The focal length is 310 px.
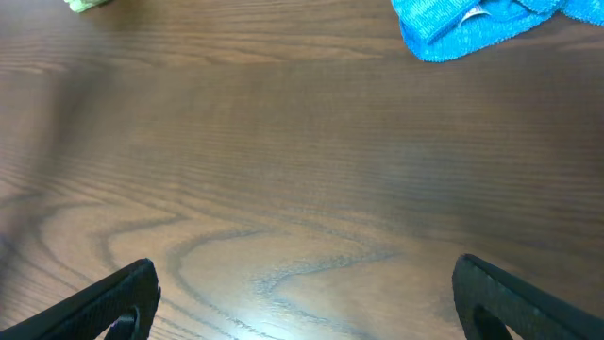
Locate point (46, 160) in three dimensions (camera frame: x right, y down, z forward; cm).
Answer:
(-32.1, -1.1, 38.5)

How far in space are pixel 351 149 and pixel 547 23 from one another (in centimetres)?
19.4

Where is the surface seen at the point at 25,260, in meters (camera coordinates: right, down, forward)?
(-0.304, 0.101, 0.336)

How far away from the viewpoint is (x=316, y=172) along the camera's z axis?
26.8cm

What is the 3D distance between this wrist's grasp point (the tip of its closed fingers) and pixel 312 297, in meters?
0.152

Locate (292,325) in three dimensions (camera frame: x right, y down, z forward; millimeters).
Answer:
(-5, 118, 230)

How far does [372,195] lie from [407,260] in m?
0.055

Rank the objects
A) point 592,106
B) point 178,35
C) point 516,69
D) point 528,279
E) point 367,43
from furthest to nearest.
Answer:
point 178,35 → point 367,43 → point 516,69 → point 592,106 → point 528,279

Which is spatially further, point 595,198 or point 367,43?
point 367,43

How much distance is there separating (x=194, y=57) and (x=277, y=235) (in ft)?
0.808

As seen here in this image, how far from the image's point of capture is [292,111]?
298mm

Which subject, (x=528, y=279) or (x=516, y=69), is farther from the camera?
(x=516, y=69)

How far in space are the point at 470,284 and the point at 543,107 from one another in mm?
219

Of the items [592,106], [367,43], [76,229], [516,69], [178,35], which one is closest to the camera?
[592,106]

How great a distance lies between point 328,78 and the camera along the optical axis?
299mm

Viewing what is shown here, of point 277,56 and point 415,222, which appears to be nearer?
point 415,222

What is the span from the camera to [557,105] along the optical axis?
229mm

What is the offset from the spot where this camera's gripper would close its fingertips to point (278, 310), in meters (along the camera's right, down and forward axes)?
(-0.016, 0.075, 0.142)

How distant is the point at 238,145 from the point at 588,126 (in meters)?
0.281

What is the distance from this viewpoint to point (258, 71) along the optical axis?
33.0 centimetres

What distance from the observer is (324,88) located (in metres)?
0.297

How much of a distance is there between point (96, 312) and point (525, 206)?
0.817 feet

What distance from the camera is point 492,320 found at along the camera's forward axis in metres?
0.075

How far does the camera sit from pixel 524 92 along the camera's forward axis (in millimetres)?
239

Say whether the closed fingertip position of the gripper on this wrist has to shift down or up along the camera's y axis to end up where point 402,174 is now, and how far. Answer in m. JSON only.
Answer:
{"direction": "up", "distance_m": 0.030}

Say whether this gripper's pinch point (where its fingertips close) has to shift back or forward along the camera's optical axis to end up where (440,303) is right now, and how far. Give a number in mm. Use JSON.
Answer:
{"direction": "forward", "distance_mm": 112}

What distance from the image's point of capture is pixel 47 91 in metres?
0.440
